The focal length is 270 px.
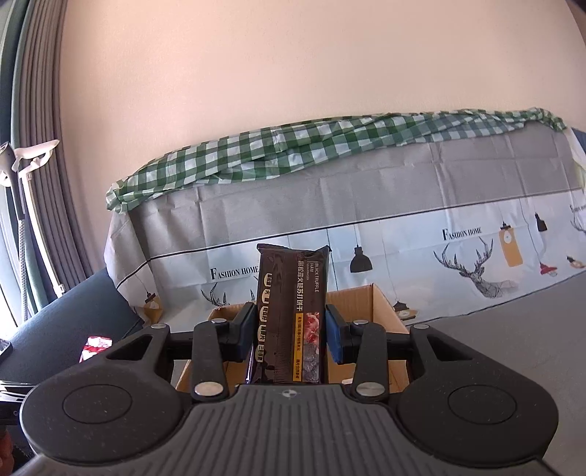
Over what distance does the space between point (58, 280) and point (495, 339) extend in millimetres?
1252

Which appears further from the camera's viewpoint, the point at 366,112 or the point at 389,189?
the point at 366,112

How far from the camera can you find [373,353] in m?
0.074

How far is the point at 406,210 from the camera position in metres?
0.663

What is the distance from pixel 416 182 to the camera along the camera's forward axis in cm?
65.8

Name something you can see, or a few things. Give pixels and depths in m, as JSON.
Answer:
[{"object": "box", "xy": [366, 293], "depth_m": 0.450}, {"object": "dark biscuit packet", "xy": [293, 311], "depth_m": 0.121}]

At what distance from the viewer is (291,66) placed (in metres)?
0.749

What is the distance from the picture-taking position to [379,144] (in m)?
0.653

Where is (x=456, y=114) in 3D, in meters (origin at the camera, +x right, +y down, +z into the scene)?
(0.508, -0.399, 0.648)

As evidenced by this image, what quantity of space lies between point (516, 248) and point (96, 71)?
5.418 feet

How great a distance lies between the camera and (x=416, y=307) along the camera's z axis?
562 millimetres

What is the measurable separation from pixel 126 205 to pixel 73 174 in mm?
545

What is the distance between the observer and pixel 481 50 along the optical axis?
25.51 inches

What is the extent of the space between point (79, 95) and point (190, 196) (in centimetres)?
82.6

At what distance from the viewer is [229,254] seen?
71.0 cm

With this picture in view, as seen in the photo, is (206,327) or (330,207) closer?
(206,327)

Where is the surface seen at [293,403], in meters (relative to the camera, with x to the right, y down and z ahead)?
(0.001, 0.035, 0.053)

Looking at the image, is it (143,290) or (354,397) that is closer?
(354,397)
